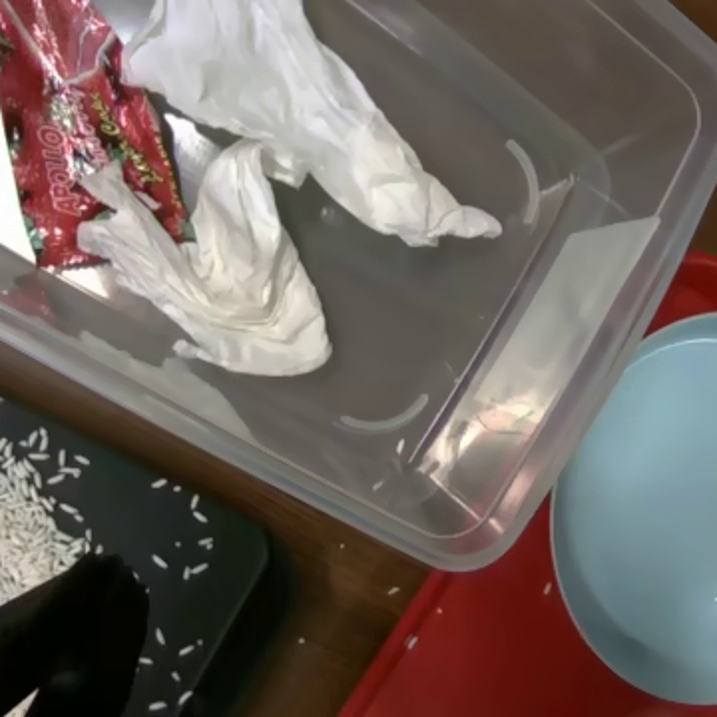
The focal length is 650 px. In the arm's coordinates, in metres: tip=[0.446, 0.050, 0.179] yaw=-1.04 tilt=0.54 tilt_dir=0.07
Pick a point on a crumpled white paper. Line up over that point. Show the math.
Crumpled white paper: pixel (245, 224)
Going straight down, the gripper lands at: (338, 450)
Gap right in the picture ≈ -0.038 m
Gap up in the picture ≈ 0.088 m
Picture right, in the arm's axes = (cos(yaw), sin(yaw)) = (cos(-1.04), sin(-1.04)) = (0.506, -0.862)
Picture up, in the arm's axes = (-sin(yaw), cos(yaw)) = (0.862, 0.506)
Move = gap right × picture right + gap up × picture up = -0.038 × (0.506, -0.862) + 0.088 × (0.862, 0.506) = (0.057, 0.077) m
New position = tip + move = (0.446, 0.050) + (0.057, 0.077) = (0.503, 0.127) m
Length of the move = √(0.057² + 0.077²) = 0.096 m
Lined up before the move (within 0.02 m)? 0.096 ≥ 0.02, so no
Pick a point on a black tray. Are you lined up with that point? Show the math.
Black tray: pixel (224, 580)
Going straight down, the gripper lands at: (338, 450)
Gap right in the picture ≈ -0.045 m
Gap up in the picture ≈ -0.053 m
Picture right, in the arm's axes = (cos(yaw), sin(yaw)) = (cos(-1.04), sin(-1.04)) = (0.506, -0.862)
Picture up, in the arm's axes = (-sin(yaw), cos(yaw)) = (0.862, 0.506)
Move = gap right × picture right + gap up × picture up = -0.045 × (0.506, -0.862) + (-0.053) × (0.862, 0.506) = (-0.068, 0.012) m
New position = tip + move = (0.446, 0.050) + (-0.068, 0.012) = (0.378, 0.062) m
Length of the move = √((-0.068)² + 0.012²) = 0.069 m
Lined up (within 0.02 m)? 0.069 ≥ 0.02, so no
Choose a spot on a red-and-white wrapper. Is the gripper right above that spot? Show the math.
Red-and-white wrapper: pixel (72, 120)
Going straight down, the gripper lands at: (338, 450)
Gap right in the picture ≈ -0.100 m
Gap up in the picture ≈ 0.125 m
Picture right, in the arm's axes = (cos(yaw), sin(yaw)) = (cos(-1.04), sin(-1.04)) = (0.506, -0.862)
Picture up, in the arm's axes = (-sin(yaw), cos(yaw)) = (0.862, 0.506)
Move = gap right × picture right + gap up × picture up = -0.100 × (0.506, -0.862) + 0.125 × (0.862, 0.506) = (0.057, 0.149) m
New position = tip + move = (0.446, 0.050) + (0.057, 0.149) = (0.503, 0.199) m
Length of the move = √(0.057² + 0.149²) = 0.160 m
Lined up (within 0.02 m)? 0.160 ≥ 0.02, so no
